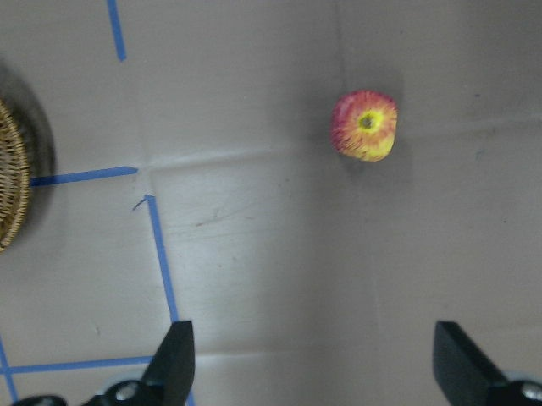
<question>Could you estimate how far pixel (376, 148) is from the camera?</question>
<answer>around 36.1 centimeters</answer>
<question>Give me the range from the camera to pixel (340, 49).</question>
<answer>around 41.3 centimeters</answer>
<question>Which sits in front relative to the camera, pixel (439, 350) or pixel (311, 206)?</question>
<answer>pixel (439, 350)</answer>
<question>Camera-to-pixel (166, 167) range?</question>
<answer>around 43.8 centimeters</answer>
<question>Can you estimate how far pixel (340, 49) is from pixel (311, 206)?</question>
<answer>around 17.1 centimeters</answer>
